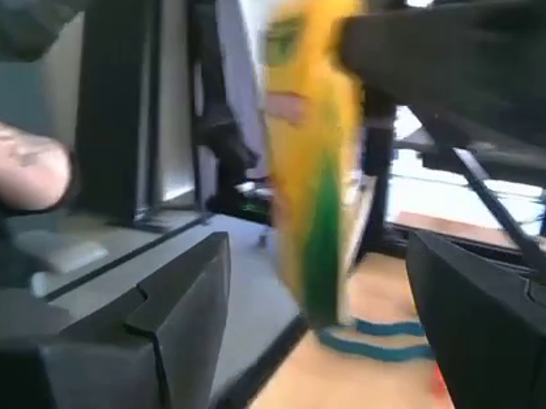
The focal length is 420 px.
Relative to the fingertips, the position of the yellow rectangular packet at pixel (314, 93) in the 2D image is higher.
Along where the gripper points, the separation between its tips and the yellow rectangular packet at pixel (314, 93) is 1.2 centimeters.
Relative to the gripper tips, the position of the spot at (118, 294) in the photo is lower.
